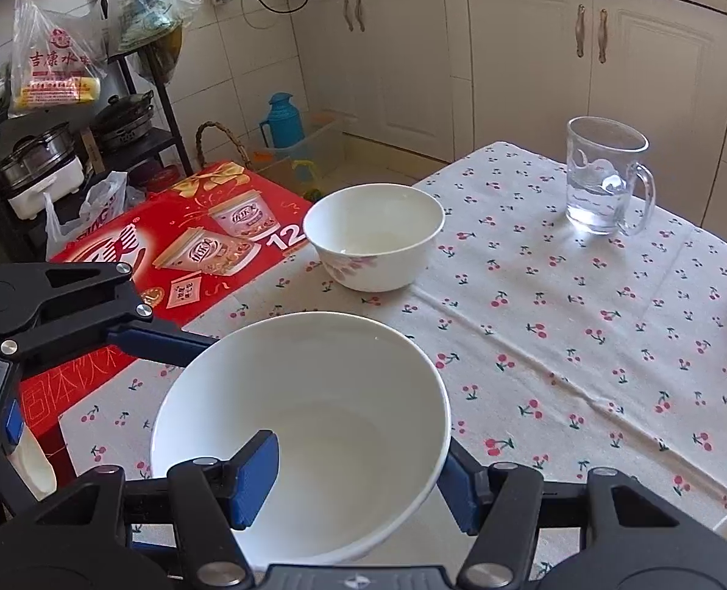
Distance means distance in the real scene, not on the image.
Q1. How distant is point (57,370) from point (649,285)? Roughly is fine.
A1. About 571 mm apart.

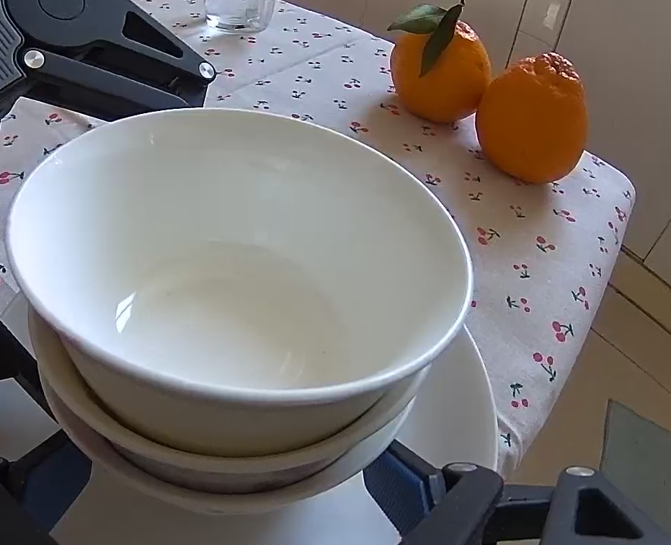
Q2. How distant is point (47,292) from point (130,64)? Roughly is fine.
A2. About 111 mm apart.

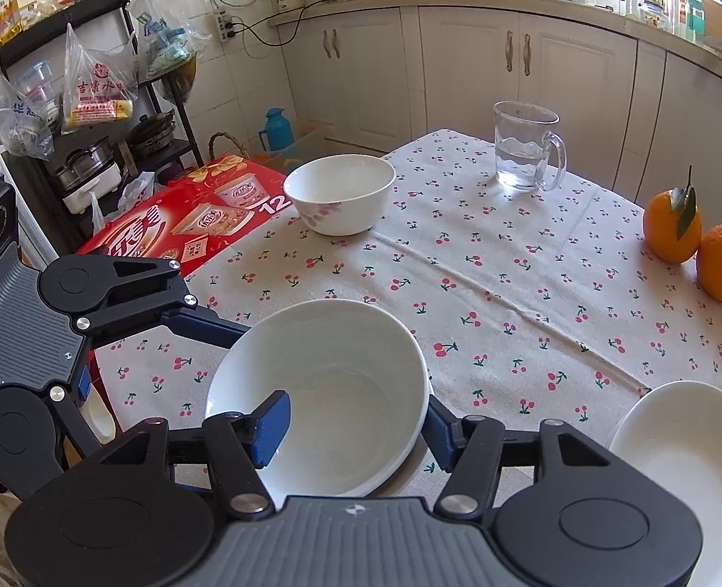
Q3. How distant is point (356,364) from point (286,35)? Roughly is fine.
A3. About 1841 mm apart.

